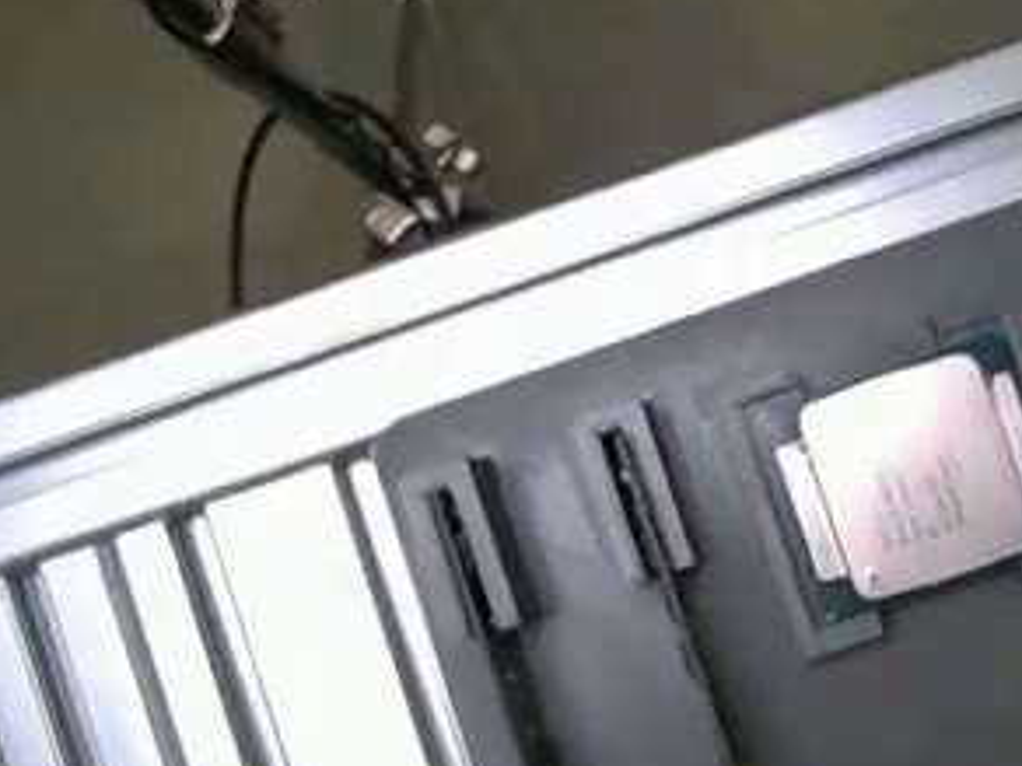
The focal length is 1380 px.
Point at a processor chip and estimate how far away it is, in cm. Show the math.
Position in the image: (918, 466)
Endpoints: (881, 380), (948, 579)
Size in the image = sqrt((948 - 881)^2 + (579 - 380)^2) = 210 px
Real size ≈ 4.1 cm
Depth = focal length * real size / size in the image = 1380 * 4.1 / 210 = 26.9 cm
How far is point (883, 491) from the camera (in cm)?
27.1
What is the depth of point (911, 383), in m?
0.271
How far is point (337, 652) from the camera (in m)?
0.306
